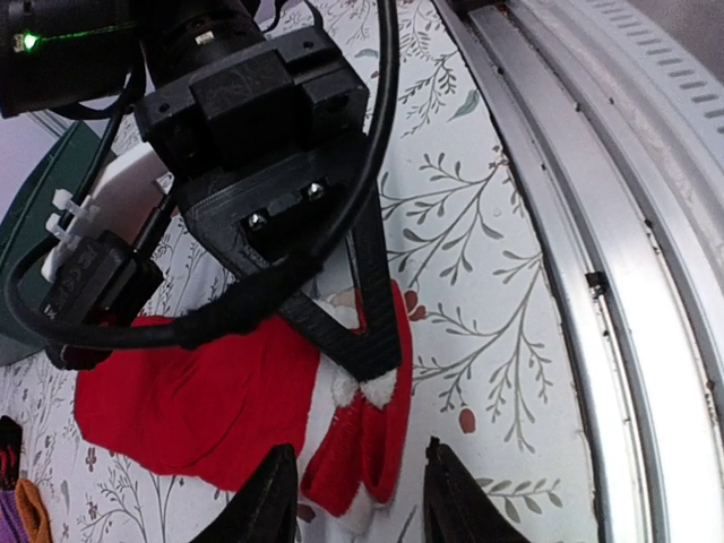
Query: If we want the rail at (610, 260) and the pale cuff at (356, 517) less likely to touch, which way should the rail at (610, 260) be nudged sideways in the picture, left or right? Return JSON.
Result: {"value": "right"}
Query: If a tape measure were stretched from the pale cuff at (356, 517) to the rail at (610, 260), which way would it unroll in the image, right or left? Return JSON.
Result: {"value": "right"}
